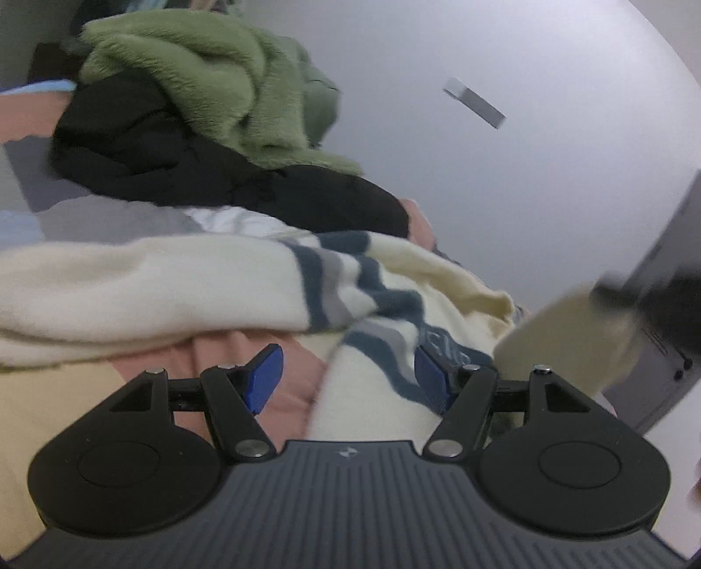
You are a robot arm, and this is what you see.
Operator: Assess if the white wall at 504,153 is at a larger distance from the camera than the black garment at 175,162.
Robot: Yes.
Operator: Assess if the surface at 361,63 is at a larger distance from the camera than the fuzzy green garment at 210,83.
Robot: Yes.
Operator: Assess if the cream sweater at 145,289 is at a larger distance from the camera than the surface at 572,150.
Robot: No.
Operator: Assess if the surface at 478,54 is at a larger distance from the camera than the surface at 133,258.
Robot: Yes.
Operator: Assess if the surface at 419,134 is at a larger distance from the camera than the surface at 133,268.
Robot: Yes.
